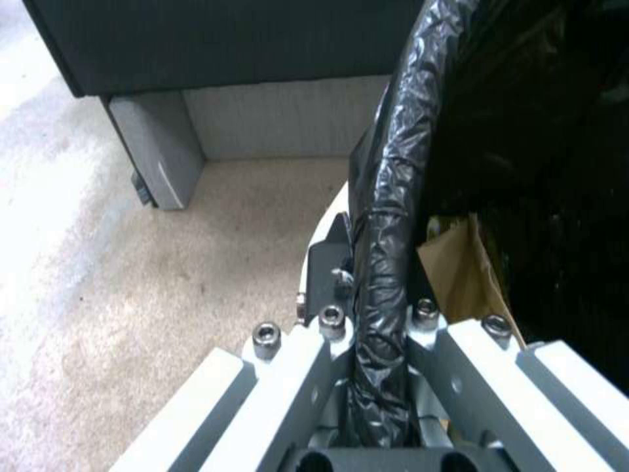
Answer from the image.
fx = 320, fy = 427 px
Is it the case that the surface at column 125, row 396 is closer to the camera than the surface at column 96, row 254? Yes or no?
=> Yes.
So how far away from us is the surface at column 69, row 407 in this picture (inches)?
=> 16.6in.
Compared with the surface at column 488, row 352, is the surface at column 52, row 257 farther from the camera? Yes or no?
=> Yes.
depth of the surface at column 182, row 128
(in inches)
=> 23.3in.
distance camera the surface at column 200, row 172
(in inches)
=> 25.8in.
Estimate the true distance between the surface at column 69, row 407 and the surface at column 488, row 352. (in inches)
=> 20.7in.
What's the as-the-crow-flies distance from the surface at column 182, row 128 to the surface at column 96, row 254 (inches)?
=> 9.1in.
